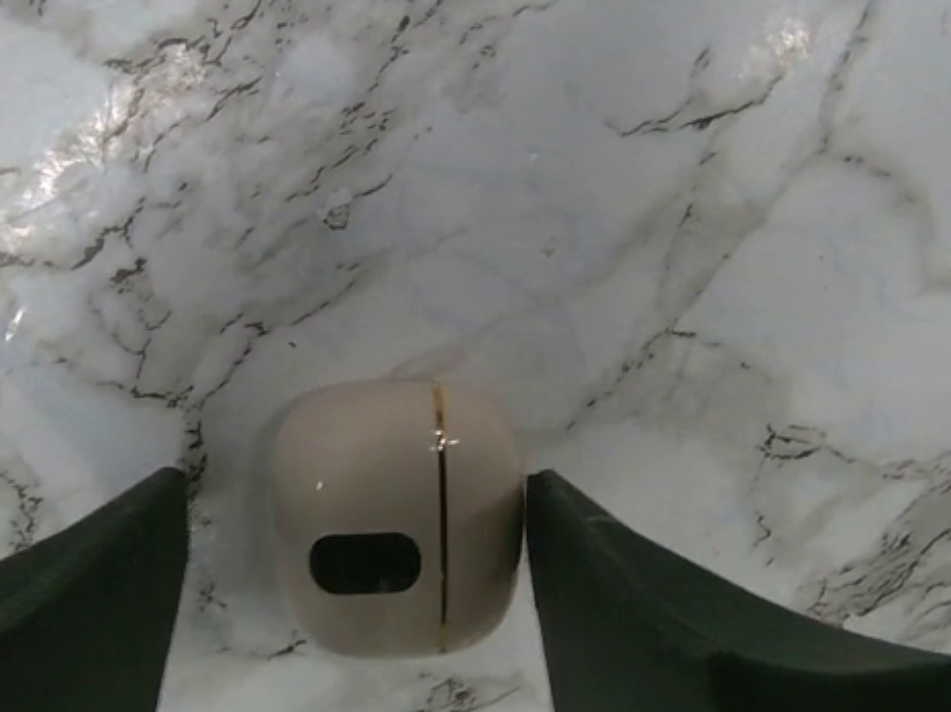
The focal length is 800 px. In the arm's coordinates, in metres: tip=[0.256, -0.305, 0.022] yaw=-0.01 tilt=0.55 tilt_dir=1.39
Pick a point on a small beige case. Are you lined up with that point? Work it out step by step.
Small beige case: pixel (396, 476)
Spot straight below the gripper: (357, 485)
Offset right in the picture: about 0.006 m
Offset up in the picture: about 0.008 m
Picture right, in the arm's axes = (cos(yaw), sin(yaw)) = (cos(-0.01), sin(-0.01)) = (1.000, -0.010)
Picture up, in the arm's axes = (-sin(yaw), cos(yaw)) = (0.010, 1.000)
Move = offset right * picture right + offset up * picture up = 0.006 * (1.000, -0.010) + 0.008 * (0.010, 1.000) = (0.006, 0.008) m
New position = tip + move = (0.256, -0.305) + (0.006, 0.008) = (0.262, -0.297) m
Length of the move = sqrt(0.006^2 + 0.008^2) = 0.010 m
Lined up (within 0.02 m)? 0.010 < 0.02, so yes
